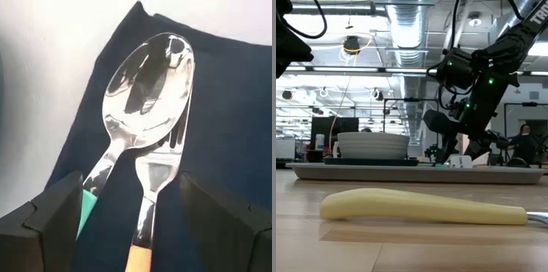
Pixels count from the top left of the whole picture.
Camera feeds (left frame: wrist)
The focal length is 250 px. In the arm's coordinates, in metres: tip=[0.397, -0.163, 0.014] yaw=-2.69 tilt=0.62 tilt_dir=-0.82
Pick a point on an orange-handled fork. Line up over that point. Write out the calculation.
Orange-handled fork: at (155, 178)
Spot straight below the gripper: (135, 181)
Gap right in the image ≈ 0.011 m
Gap up in the image ≈ 0.001 m
Image right, in the arm's axes = (cos(yaw), sin(yaw)) = (cos(-2.69), sin(-2.69)) = (-0.900, -0.436)
Image up, in the arm's axes = (-sin(yaw), cos(yaw)) = (0.436, -0.900)
Move = gap right · image right + gap up · image up = 0.011 · (-0.900, -0.436) + 0.001 · (0.436, -0.900) = (-0.009, -0.006) m
Target = tip + move = (0.397, -0.163) + (-0.009, -0.006) = (0.388, -0.169) m
Length of the move = √((-0.009)² + (-0.006)²) = 0.011 m
Lined up before the move (within 0.02 m)? 0.011 < 0.02, so yes
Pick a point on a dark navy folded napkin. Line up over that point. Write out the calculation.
Dark navy folded napkin: at (257, 128)
Spot straight below the gripper: (135, 181)
Gap right in the image ≈ 0.062 m
Gap up in the image ≈ 0.025 m
Image right, in the arm's axes = (cos(yaw), sin(yaw)) = (cos(-2.69), sin(-2.69)) = (-0.900, -0.436)
Image up, in the arm's axes = (-sin(yaw), cos(yaw)) = (0.436, -0.900)
Move = gap right · image right + gap up · image up = 0.062 · (-0.900, -0.436) + 0.025 · (0.436, -0.900) = (-0.045, -0.050) m
Target = tip + move = (0.397, -0.163) + (-0.045, -0.050) = (0.352, -0.213) m
Length of the move = √((-0.045)² + (-0.050)²) = 0.067 m
Lined up before the move (within 0.02 m)? 0.067 ≥ 0.02, so no
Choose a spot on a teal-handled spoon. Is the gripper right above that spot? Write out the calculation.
Teal-handled spoon: at (148, 72)
Spot straight below the gripper: (135, 181)
Gap right in the image ≈ 0.009 m
Gap up in the image ≈ 0.059 m
Image right, in the arm's axes = (cos(yaw), sin(yaw)) = (cos(-2.69), sin(-2.69)) = (-0.900, -0.436)
Image up, in the arm's axes = (-sin(yaw), cos(yaw)) = (0.436, -0.900)
Move = gap right · image right + gap up · image up = 0.009 · (-0.900, -0.436) + 0.059 · (0.436, -0.900) = (0.018, -0.057) m
Target = tip + move = (0.397, -0.163) + (0.018, -0.057) = (0.415, -0.220) m
Length of the move = √(0.018² + (-0.057)²) = 0.060 m
Lined up (within 0.02 m)? 0.060 ≥ 0.02, so no
